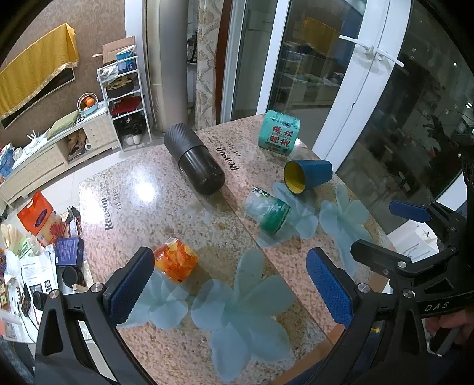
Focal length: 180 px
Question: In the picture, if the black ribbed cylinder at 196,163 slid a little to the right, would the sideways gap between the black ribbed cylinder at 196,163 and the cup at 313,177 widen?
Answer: no

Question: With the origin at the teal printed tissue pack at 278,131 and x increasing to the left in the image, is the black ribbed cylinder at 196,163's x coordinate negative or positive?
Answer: positive

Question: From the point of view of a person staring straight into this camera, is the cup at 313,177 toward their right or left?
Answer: left

